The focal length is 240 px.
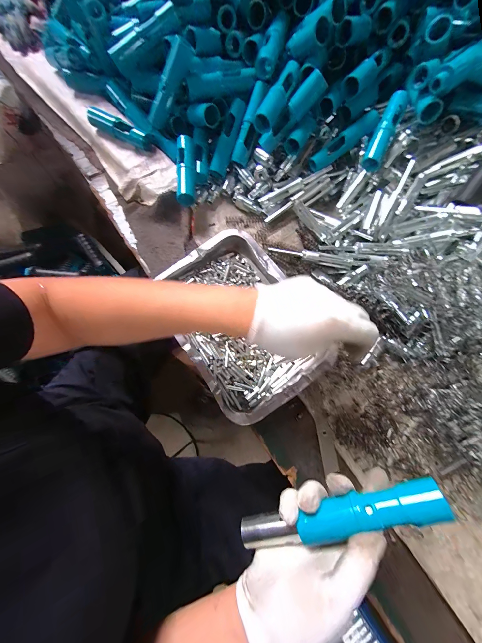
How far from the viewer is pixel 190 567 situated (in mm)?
321

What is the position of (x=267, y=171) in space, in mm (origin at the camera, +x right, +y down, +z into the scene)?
(50, -280, 448)

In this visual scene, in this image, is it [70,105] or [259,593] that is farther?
[70,105]

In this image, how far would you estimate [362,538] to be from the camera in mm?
189

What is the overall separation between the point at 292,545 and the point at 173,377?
0.571m

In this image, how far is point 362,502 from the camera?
206 millimetres

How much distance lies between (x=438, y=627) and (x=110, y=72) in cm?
93.0

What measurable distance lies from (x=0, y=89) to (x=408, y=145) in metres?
0.790

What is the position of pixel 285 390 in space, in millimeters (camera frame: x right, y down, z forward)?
(60, 93, 326)

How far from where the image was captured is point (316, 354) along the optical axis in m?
0.343

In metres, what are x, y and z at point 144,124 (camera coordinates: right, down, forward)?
(-0.177, -0.363, 0.444)

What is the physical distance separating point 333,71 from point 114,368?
686 mm

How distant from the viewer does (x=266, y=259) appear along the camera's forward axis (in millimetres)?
369

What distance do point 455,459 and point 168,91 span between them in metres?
0.699

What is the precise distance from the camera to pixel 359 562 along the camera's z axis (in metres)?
0.181

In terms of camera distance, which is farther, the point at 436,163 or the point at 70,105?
the point at 70,105

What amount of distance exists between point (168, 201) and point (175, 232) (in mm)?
54

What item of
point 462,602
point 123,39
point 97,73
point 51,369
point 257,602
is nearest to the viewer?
point 257,602

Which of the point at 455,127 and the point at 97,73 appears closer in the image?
the point at 455,127

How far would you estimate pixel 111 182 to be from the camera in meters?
0.481

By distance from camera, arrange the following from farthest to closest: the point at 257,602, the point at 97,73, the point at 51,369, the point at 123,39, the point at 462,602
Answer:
the point at 51,369
the point at 97,73
the point at 123,39
the point at 462,602
the point at 257,602

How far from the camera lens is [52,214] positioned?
2.440 ft

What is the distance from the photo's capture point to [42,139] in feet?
1.907
